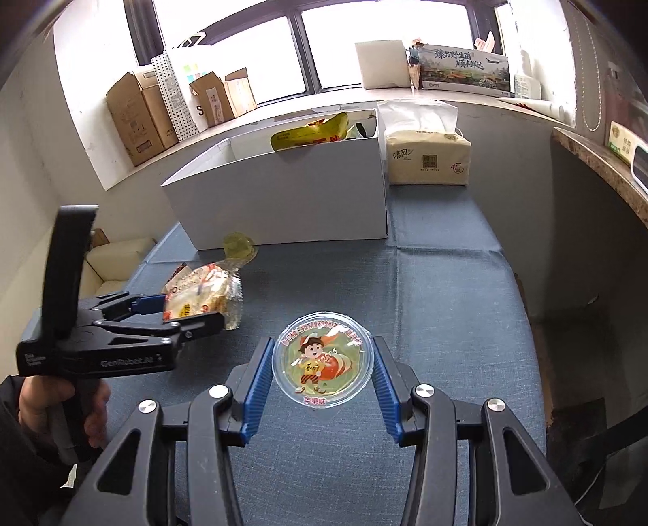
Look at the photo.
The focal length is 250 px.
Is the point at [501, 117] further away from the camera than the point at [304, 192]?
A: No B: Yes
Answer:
B
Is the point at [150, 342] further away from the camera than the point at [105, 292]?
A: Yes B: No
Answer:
B
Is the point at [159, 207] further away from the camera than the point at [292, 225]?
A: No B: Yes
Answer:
B
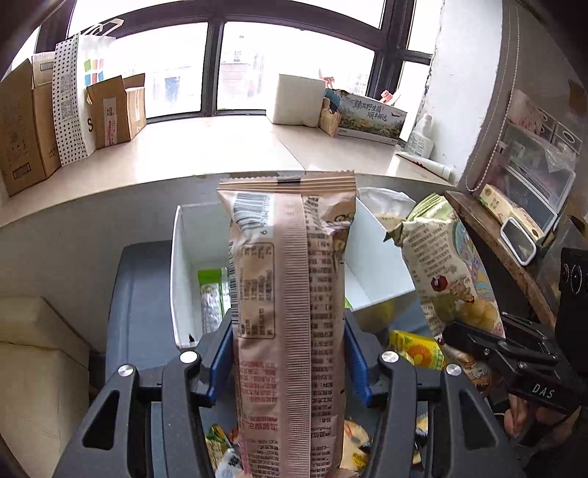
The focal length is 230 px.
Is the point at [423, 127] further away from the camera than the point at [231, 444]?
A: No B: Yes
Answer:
B
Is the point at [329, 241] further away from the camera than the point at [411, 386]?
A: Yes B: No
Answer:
A
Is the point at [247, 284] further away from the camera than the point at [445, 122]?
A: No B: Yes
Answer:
A
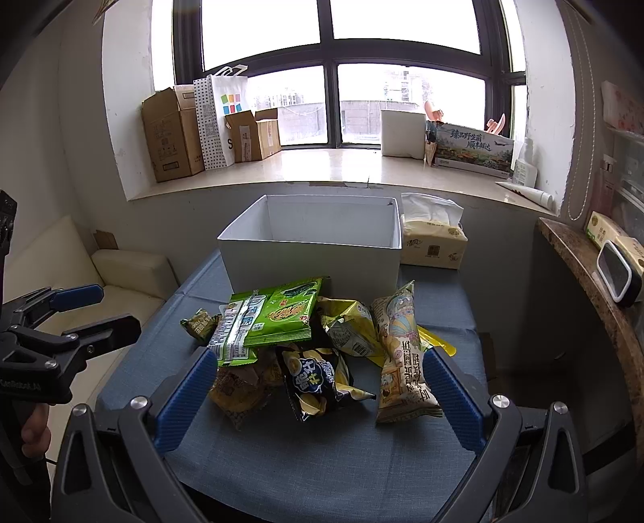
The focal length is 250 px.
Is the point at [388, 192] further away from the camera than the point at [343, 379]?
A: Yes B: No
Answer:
A
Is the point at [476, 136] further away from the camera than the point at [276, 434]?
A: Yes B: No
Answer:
A
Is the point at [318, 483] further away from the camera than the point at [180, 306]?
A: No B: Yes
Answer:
A
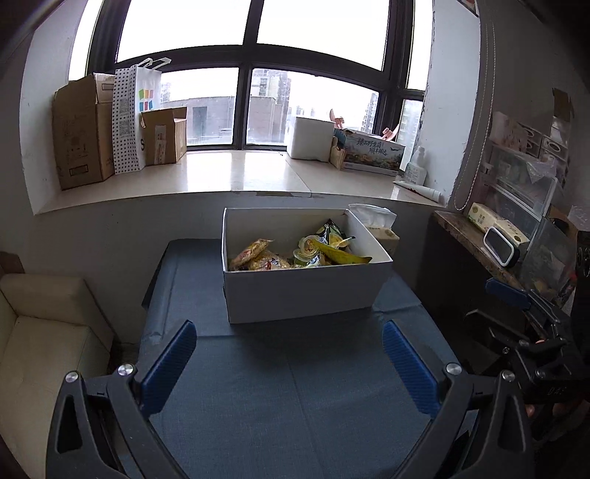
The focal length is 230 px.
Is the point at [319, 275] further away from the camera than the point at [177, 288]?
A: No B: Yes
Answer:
A
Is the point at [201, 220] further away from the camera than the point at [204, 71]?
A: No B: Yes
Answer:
A
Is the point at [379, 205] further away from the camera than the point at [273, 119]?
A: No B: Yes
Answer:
A
